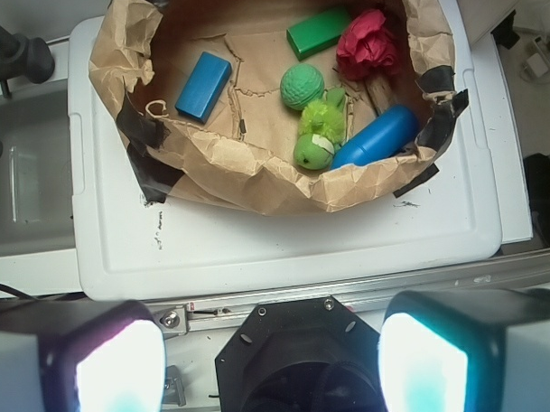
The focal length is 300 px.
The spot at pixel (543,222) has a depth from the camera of 29 centimeters.
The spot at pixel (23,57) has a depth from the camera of 29 centimeters.
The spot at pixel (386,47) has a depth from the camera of 25 centimeters.
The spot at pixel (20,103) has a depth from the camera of 31 centimeters.
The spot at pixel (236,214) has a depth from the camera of 28 centimeters.
